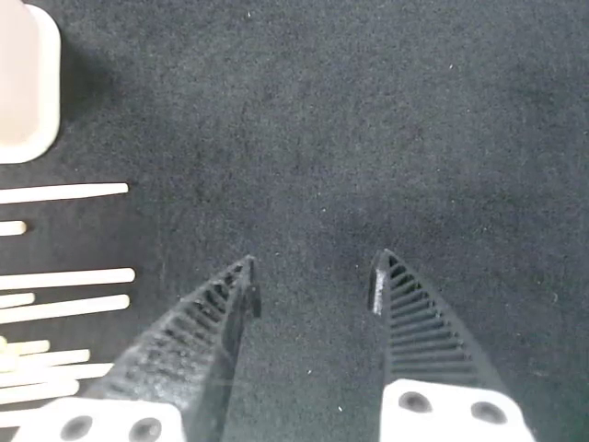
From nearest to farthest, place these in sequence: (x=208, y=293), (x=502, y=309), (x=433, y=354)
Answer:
(x=433, y=354)
(x=208, y=293)
(x=502, y=309)

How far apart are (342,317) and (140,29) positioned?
0.505 feet

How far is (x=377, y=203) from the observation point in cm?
17.6

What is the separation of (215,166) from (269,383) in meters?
0.09

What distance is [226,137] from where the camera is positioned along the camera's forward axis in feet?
0.59

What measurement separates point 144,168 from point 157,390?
12.0 centimetres

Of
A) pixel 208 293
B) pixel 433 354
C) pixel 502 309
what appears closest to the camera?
pixel 433 354

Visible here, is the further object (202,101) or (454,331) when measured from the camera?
(202,101)

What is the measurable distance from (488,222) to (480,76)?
6.3cm

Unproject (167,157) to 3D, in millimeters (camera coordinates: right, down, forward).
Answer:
(-53, -25, 181)

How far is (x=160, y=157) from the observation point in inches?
7.12

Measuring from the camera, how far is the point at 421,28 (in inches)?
7.28

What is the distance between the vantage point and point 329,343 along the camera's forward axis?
0.559 feet

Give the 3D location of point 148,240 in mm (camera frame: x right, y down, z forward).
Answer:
(-59, 11, 177)

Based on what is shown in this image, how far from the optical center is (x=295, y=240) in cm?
17.5

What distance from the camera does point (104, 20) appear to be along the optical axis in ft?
0.62

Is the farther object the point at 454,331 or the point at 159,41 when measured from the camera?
the point at 159,41

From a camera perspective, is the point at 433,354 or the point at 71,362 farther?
the point at 71,362

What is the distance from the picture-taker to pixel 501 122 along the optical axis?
0.18m

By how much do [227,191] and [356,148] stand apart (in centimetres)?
5.8

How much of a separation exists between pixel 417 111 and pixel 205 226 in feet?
0.34

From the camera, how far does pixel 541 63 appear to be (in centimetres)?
18.2

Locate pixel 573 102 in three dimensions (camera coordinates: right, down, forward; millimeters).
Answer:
(122, -48, 179)
